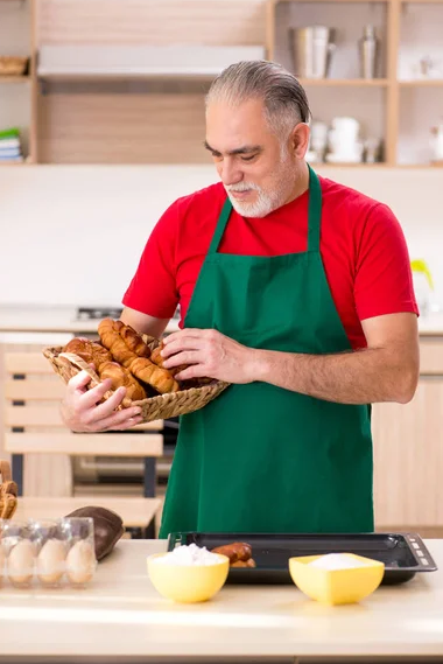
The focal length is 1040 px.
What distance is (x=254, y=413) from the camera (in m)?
1.95

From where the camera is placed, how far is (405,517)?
4.45 meters

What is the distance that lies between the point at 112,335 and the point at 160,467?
2588mm

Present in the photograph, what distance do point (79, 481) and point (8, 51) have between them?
2.09 meters

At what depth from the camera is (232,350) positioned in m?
1.87

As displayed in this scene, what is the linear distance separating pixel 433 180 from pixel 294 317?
329 centimetres

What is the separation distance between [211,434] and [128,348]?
9.3 inches

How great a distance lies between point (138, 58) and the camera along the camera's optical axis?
472 centimetres

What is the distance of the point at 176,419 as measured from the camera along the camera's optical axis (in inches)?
171

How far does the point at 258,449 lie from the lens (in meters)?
1.95

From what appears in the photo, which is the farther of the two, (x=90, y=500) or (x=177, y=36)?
(x=177, y=36)

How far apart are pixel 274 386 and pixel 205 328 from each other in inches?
7.9

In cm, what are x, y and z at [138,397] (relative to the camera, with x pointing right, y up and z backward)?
(-14, -11, -175)

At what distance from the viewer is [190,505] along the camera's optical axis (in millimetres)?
2042

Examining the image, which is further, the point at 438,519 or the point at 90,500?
the point at 438,519

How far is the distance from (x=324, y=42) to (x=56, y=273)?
5.54 ft

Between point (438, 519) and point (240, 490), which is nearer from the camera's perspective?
point (240, 490)

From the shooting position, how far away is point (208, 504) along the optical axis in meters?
1.98

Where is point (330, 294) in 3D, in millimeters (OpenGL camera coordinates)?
(210, 72, -1991)

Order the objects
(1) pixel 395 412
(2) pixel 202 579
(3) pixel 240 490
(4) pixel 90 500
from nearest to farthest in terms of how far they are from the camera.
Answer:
1. (2) pixel 202 579
2. (3) pixel 240 490
3. (4) pixel 90 500
4. (1) pixel 395 412

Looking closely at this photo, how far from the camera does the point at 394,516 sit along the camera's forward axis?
445cm

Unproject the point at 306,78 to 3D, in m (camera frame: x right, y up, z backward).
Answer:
(0.38, 1.15, -4.70)

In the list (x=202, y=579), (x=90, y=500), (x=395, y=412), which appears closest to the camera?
(x=202, y=579)
